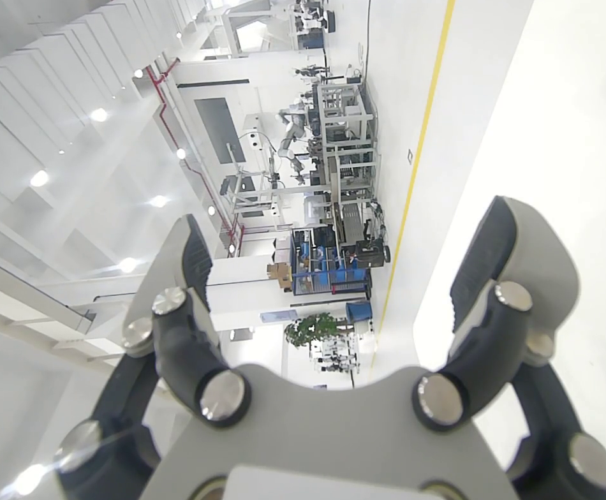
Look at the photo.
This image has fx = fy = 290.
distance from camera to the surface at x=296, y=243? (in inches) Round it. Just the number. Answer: 235
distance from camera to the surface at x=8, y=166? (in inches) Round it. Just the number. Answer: 111
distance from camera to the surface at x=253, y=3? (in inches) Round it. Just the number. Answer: 191
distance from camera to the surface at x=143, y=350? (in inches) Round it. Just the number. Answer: 3
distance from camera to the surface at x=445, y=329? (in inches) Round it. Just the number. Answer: 24
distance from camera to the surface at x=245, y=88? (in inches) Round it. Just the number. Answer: 226
